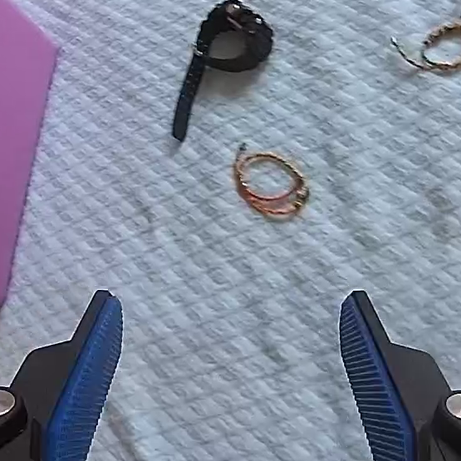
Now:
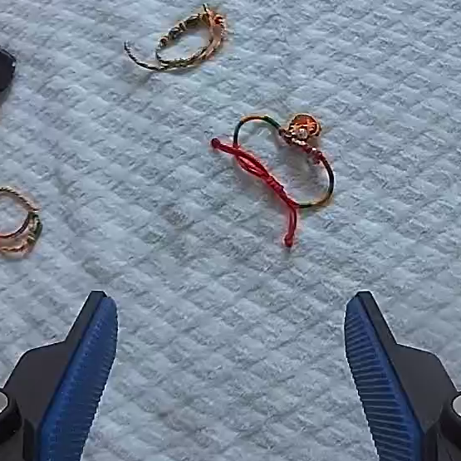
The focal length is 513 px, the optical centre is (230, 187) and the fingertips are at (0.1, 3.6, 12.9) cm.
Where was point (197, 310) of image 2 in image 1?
[453, 281]
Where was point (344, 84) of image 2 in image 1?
out of view
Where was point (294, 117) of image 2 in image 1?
out of view
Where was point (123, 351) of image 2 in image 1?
[383, 312]
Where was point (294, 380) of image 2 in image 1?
out of view
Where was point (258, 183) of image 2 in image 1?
out of view
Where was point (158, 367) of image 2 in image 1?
[413, 327]
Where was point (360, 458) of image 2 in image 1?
out of view
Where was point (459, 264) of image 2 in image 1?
out of view
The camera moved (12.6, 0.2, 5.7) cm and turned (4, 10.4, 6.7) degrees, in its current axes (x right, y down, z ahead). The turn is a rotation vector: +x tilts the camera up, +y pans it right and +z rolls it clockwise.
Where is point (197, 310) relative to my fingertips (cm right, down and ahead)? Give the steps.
In image 1: (453, 281)
Lens distortion: too large to triangulate
Depth by eye: about 30.8 cm
Right of the camera = (x - centre x) * depth / focal length = (197 - 230) * 30.8 / 513 = -2.0 cm
Down from the camera = (y - centre y) * depth / focal length = (310 - 187) * 30.8 / 513 = 7.4 cm
Offset = (right, down, depth) - fingertips = (-2.0, 7.4, 30.8) - (0.1, 3.6, 12.9) = (-2.1, 3.8, 17.9) cm
Is that point where the fingertips would close? no
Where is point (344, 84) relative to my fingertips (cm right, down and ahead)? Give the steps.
In image 1: out of view, so can't triangulate
Depth by eye: about 33.3 cm
Right of the camera: about 7.6 cm
Down from the camera: about -6.9 cm
Offset = (right, down, depth) - fingertips = (7.6, -6.9, 33.3) - (0.1, 3.6, 12.9) = (7.5, -10.5, 20.4) cm
Is that point where the fingertips would close? no
